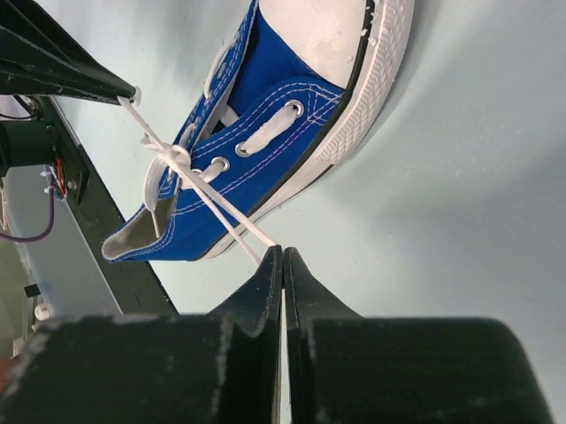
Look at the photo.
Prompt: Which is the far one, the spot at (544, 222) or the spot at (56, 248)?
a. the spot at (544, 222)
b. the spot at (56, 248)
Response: b

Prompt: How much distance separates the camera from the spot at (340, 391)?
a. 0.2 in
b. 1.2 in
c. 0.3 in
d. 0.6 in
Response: b

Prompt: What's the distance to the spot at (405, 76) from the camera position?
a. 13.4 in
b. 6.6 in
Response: b

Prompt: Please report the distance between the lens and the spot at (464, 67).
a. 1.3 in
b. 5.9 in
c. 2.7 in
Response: b

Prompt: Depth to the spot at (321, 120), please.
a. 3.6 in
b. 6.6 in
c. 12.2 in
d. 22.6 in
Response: b

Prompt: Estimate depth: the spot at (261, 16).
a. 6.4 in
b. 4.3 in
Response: a

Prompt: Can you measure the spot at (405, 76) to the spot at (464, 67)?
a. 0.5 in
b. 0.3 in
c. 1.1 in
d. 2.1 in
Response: c

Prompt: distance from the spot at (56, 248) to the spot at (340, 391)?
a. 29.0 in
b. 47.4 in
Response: a

